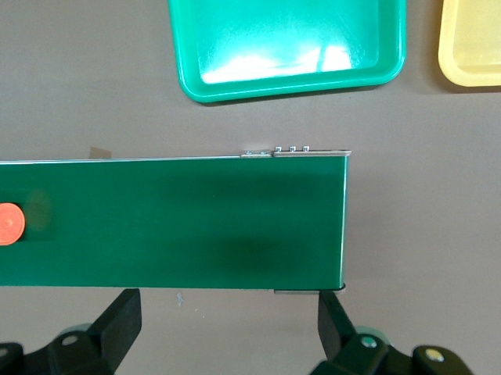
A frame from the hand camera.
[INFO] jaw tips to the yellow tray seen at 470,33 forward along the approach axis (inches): 7.7
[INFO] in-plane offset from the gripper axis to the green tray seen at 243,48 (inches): 0.1 to the right and 7.9 up
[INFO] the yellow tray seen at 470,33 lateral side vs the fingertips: right
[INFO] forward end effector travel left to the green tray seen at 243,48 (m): 0.217
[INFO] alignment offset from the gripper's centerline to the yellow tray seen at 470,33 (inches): 10.1 to the right and 8.4 up
